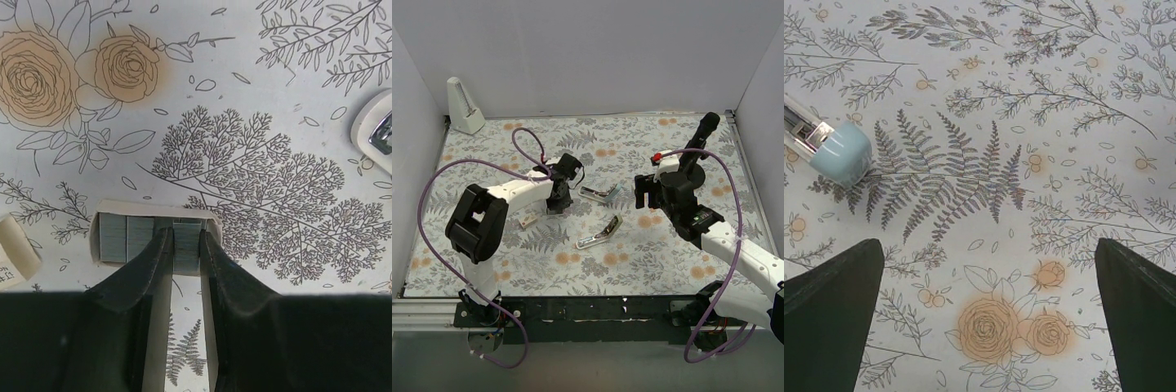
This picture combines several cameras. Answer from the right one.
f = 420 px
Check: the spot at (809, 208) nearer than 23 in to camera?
Yep.
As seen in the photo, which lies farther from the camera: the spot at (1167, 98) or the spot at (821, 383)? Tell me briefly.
The spot at (1167, 98) is further away.
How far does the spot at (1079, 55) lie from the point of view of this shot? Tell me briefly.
12.8 in.
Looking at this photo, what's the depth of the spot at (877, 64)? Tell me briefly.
That's 13.0 in.
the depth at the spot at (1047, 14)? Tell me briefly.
About 13.2 in from the camera.
